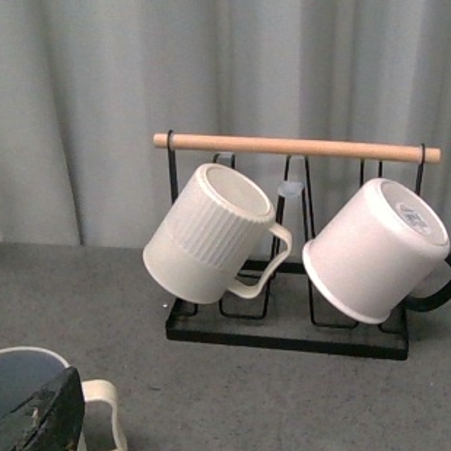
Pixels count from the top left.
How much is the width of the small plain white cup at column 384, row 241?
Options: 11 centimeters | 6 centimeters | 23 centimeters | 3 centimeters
11 centimeters
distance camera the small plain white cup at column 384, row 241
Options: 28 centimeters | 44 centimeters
44 centimeters
